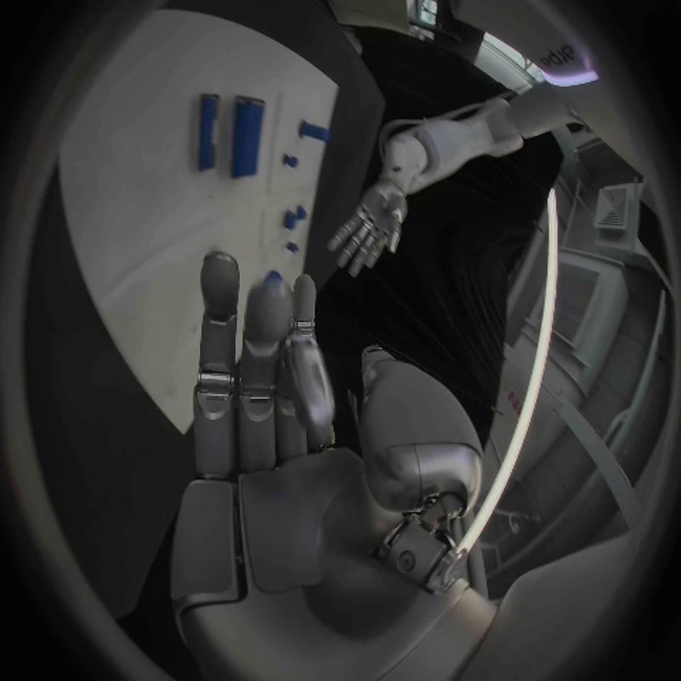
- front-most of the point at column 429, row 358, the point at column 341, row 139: point at column 341, row 139
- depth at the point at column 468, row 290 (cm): 96.2
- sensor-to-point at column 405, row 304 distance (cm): 98.8
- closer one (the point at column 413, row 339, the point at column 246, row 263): point at column 246, row 263
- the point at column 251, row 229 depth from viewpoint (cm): 23.5
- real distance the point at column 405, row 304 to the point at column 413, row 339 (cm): 16.0
